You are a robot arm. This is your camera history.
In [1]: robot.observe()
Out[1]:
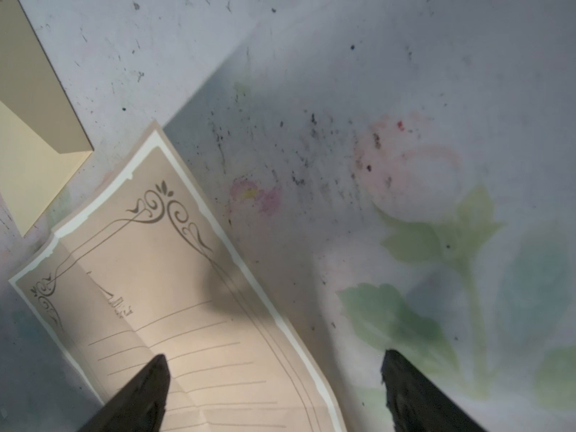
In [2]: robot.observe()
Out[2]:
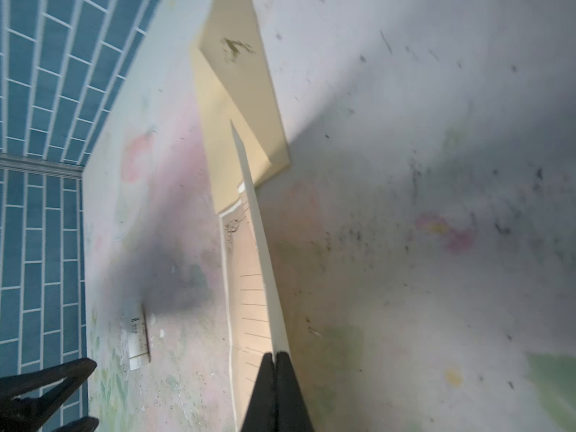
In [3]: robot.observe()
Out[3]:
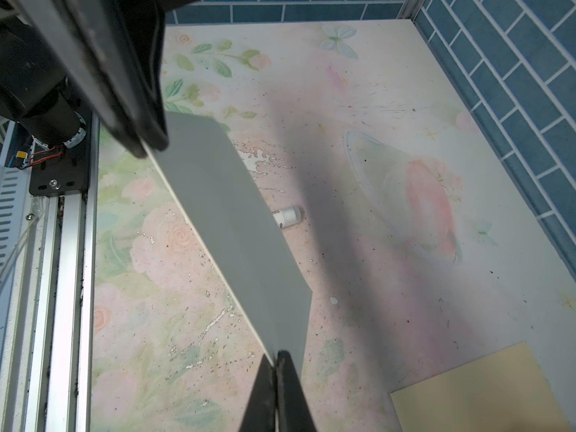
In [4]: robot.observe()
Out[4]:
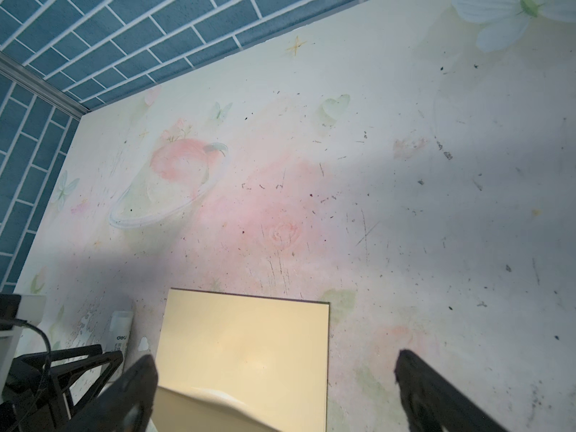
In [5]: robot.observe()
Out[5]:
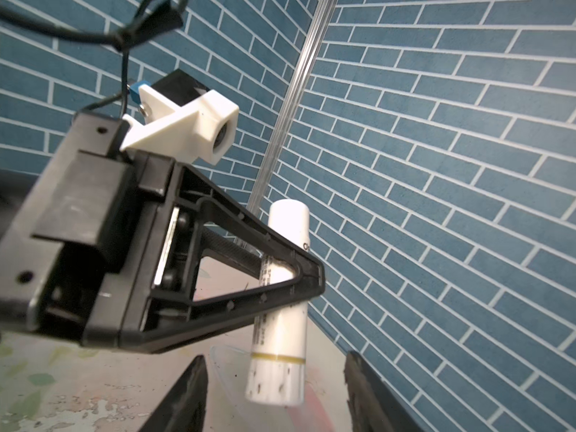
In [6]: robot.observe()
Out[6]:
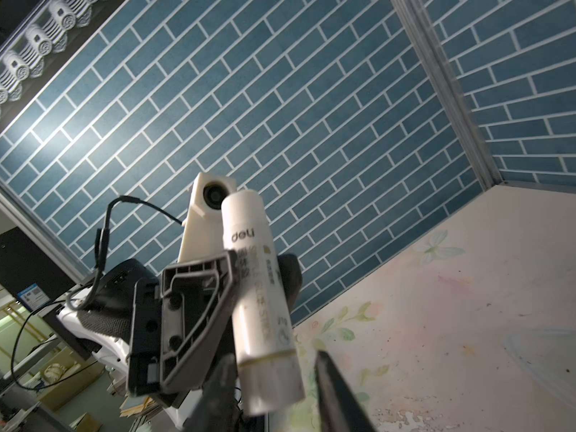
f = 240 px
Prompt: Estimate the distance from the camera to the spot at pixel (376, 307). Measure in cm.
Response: 54.8 centimetres.

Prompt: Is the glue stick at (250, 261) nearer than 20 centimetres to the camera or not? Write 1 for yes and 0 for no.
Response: 1

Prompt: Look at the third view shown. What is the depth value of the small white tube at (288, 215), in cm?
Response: Approximately 35.3 centimetres.

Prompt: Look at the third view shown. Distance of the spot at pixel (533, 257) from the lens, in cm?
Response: About 42.4 centimetres from the camera.

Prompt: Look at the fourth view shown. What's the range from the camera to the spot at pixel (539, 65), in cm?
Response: That's 23.5 centimetres.

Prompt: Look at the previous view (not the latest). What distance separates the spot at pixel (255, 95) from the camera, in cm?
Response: 68.0 centimetres.

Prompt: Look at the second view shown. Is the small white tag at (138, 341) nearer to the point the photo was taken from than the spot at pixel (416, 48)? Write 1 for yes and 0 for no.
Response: 0

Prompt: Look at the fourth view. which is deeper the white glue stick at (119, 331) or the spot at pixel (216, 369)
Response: That would be the white glue stick at (119, 331).

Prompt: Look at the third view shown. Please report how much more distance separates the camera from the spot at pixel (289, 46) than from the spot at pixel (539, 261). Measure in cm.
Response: Roughly 11.4 centimetres.

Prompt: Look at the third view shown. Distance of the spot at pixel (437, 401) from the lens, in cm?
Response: Roughly 31.1 centimetres.

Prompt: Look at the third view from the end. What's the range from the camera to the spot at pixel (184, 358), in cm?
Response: 27.9 centimetres or so.

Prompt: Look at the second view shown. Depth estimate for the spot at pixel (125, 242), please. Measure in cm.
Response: About 45.8 centimetres from the camera.

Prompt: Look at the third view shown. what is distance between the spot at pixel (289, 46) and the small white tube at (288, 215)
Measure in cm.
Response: approx 38.6 centimetres

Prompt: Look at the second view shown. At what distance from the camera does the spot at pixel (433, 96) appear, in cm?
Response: 14.2 centimetres from the camera.

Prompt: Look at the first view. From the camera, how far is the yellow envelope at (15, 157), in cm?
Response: Maybe 17.4 centimetres.

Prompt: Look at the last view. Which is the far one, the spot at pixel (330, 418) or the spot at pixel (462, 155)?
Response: It's the spot at pixel (462, 155).

